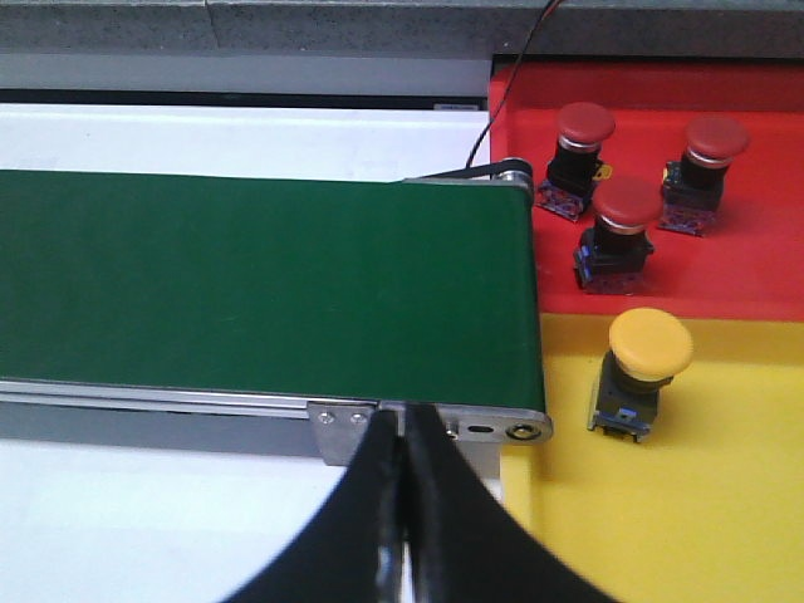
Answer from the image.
<question>If the yellow button at column 648, row 339 is your reference, is the yellow tray at column 687, row 514 up or down in this image?</question>
<answer>Down.</answer>
<question>Moving the red button at column 584, row 122 horizontally to reach the red tray at column 741, row 270: right or left?</question>
<answer>Right.</answer>
<question>What camera-frame translation would place the yellow tray at column 687, row 514 exactly where the red button at column 584, row 122 is (left/right, up/down, forward/back)? Use centimetres.</question>
<answer>2.7cm to the left, 22.0cm up, 8.1cm forward.</answer>
<question>Ignoring left and right, is the red tray at column 741, row 270 up or down from the red button at column 584, row 122 in the picture?</question>
<answer>Down.</answer>
<question>I'm curious, is the yellow button at column 648, row 339 wider than 7cm?</question>
<answer>No.</answer>
